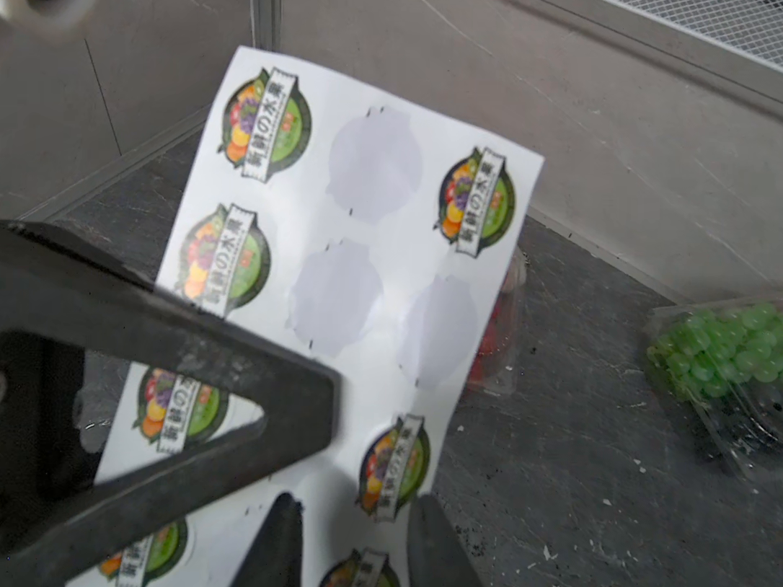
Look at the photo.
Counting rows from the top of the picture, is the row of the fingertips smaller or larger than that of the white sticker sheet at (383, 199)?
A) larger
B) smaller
A
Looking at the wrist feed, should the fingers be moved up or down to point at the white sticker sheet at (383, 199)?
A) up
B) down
A
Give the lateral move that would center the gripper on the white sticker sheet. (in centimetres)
right: 0.4 centimeters
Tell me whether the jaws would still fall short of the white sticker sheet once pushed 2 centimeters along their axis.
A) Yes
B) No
A
